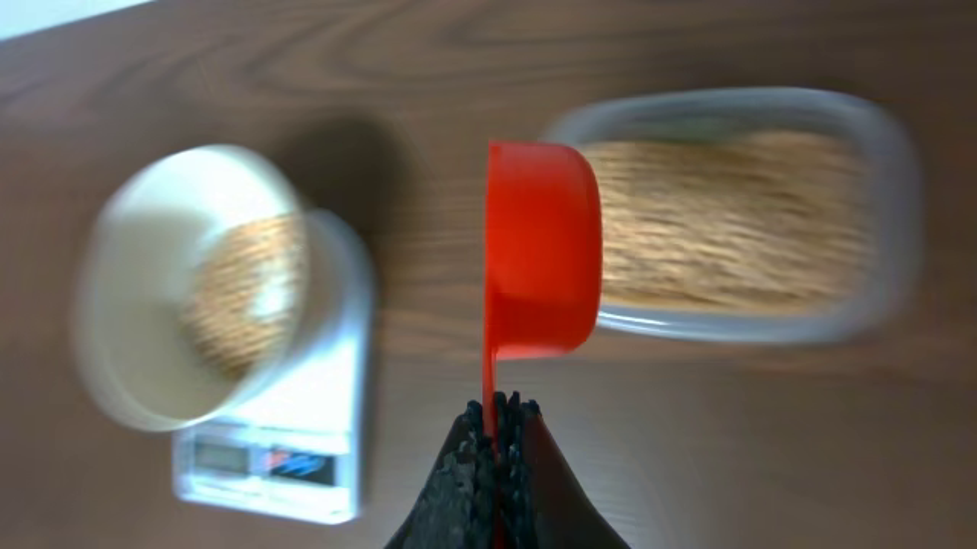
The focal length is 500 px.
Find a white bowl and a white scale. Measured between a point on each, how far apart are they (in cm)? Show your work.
White bowl: pixel (211, 189), depth ~ 33.0 cm
White scale: pixel (266, 459), depth ~ 35.5 cm
Gap in the image plane ~ 19.2 cm
Depth gap = 35.5 - 33.0 = 2.5 cm
Total distance = sqrt(gap in the image plane**2 + depth gap**2) = sqrt(19.2**2 + 2.5**2) = 19.4 cm
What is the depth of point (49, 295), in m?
0.488
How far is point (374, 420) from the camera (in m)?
0.351
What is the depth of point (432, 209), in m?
0.363
